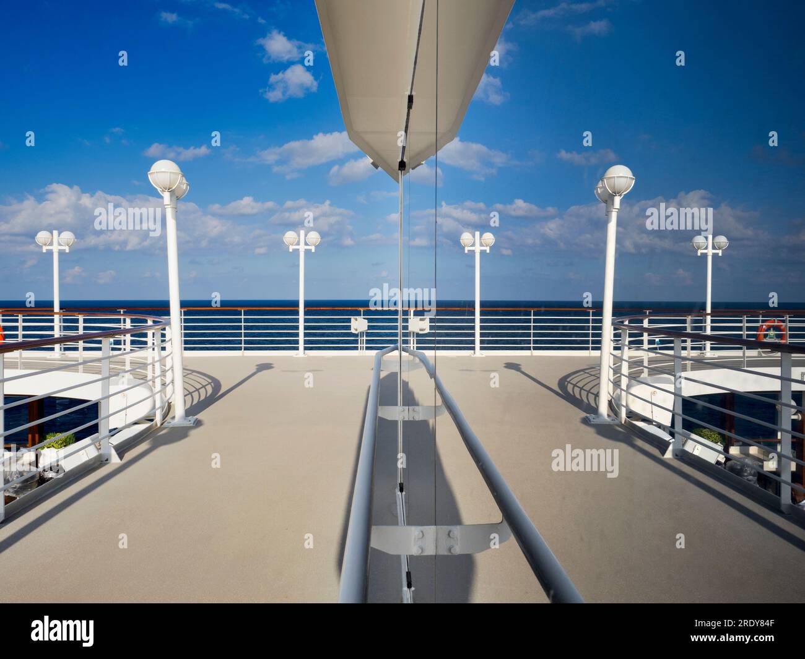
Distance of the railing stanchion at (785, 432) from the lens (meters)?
3.068
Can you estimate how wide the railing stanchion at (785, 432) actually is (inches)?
2.4
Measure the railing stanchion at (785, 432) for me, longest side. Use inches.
38.4
